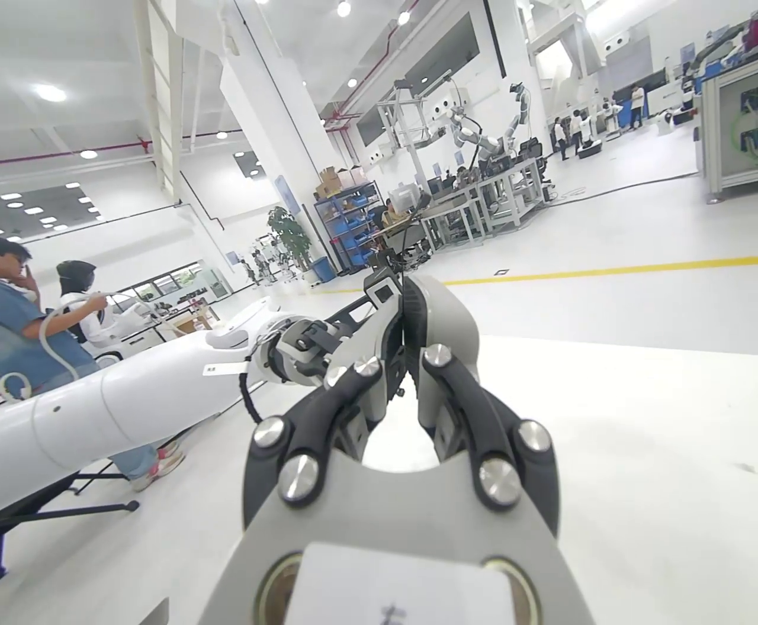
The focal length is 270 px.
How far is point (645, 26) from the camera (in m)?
4.469
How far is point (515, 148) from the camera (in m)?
3.855
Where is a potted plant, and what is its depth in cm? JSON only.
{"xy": [282, 222], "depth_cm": 524.6}
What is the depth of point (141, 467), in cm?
185.6
